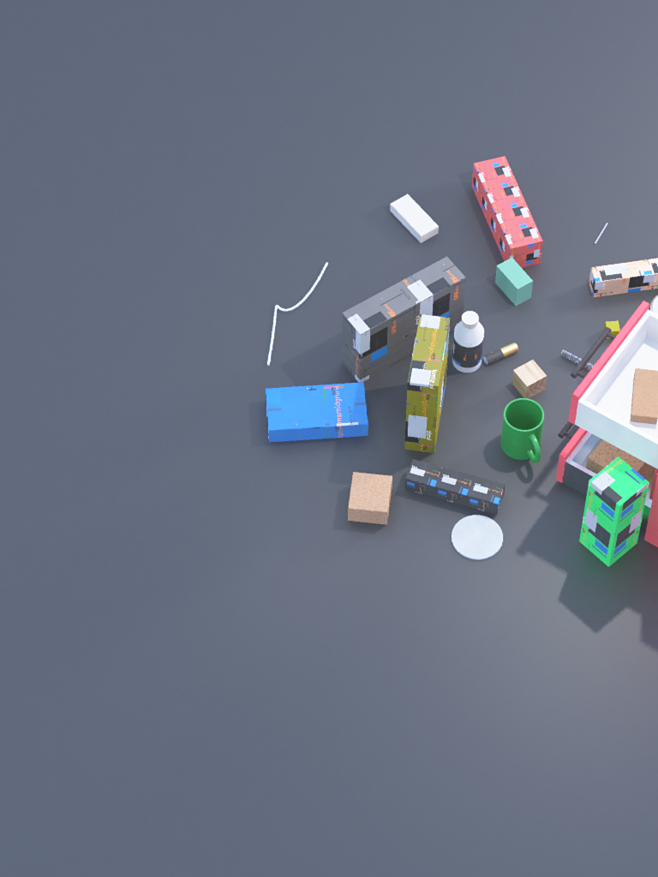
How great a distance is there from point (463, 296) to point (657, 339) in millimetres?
394

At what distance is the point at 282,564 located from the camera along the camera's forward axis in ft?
13.722

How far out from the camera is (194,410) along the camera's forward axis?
4366 millimetres

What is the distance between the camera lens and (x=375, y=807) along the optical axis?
392.3cm

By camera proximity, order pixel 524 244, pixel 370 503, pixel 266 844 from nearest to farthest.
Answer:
1. pixel 266 844
2. pixel 370 503
3. pixel 524 244

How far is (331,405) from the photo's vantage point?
4325 millimetres

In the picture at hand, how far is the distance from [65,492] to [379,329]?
63.1 cm

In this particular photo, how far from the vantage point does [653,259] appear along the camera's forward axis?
4499 mm

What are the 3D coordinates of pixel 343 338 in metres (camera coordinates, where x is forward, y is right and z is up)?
(4.360, 0.026, 0.181)

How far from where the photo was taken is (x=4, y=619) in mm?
4122

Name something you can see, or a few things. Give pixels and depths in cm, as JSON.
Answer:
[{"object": "bottle", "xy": [468, 343], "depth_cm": 433.9}]

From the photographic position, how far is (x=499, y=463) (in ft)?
14.108

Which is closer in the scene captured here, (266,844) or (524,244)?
(266,844)

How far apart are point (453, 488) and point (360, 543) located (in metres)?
0.192

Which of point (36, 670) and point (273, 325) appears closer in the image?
point (36, 670)

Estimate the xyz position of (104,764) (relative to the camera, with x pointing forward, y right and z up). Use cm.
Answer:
(396.8, -37.0, -53.9)

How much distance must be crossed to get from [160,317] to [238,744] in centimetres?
90.3

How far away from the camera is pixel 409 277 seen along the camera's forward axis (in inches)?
171.04
